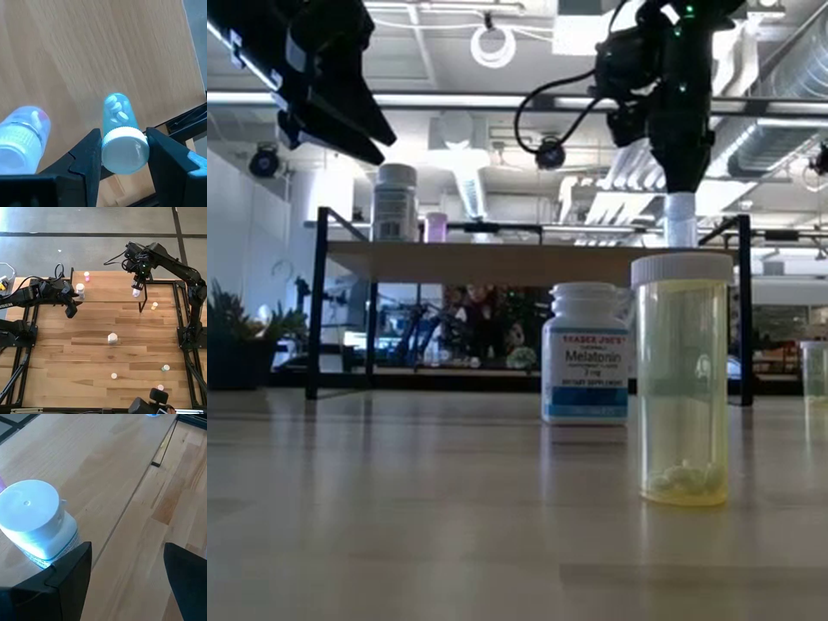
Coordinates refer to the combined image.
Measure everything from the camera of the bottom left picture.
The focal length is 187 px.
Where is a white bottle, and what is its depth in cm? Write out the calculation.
Pixel: (32, 523)
Opposite edges: (11, 541), (63, 499)
Apparent span = sqrt((63 - 11)^2 + (541 - 499)^2) = 67 px
Actual span ≈ 3.9 cm
Distance = focal length * actual span / apparent span = 187 * 3.9 / 67 = 10.9 cm
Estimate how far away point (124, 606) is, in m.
0.30
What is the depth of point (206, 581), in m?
0.07
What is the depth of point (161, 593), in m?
0.31
